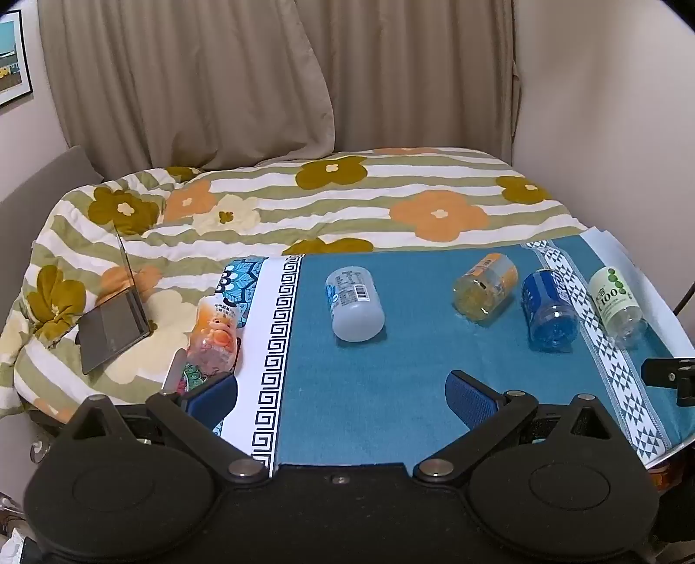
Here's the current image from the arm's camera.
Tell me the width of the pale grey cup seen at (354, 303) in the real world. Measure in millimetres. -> 56 millimetres
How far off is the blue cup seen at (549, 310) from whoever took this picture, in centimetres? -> 31.0 centimetres
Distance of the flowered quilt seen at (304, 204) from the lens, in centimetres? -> 101.0 centimetres
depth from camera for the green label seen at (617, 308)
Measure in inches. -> 12.0 inches
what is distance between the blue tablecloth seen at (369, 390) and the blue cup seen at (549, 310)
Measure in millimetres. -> 222 millimetres
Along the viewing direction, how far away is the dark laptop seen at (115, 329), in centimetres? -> 67.6 centimetres
